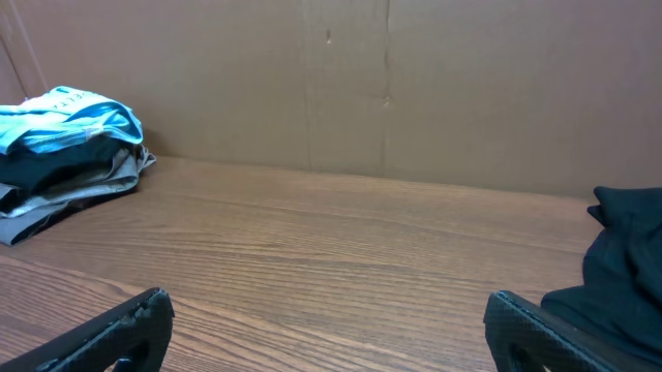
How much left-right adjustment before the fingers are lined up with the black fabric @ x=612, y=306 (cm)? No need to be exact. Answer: Estimate: 27 cm right.
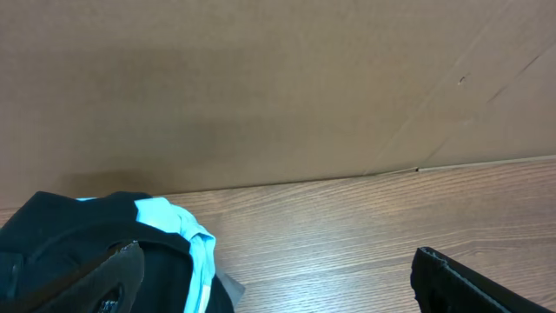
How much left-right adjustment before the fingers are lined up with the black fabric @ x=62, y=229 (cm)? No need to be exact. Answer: Estimate: 20 cm left.
